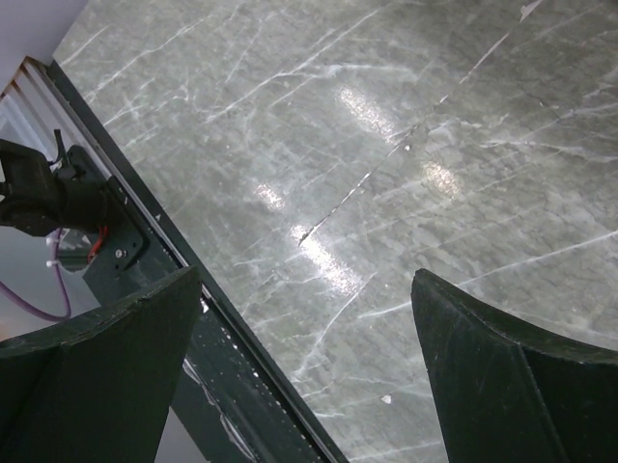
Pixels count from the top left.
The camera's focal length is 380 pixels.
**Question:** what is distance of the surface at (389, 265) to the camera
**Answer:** roughly 0.371 m

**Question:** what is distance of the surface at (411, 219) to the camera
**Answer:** roughly 0.367 m

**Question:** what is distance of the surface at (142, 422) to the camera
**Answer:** roughly 0.102 m

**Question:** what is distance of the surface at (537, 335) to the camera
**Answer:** roughly 0.082 m

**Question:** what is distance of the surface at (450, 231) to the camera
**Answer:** roughly 0.353 m

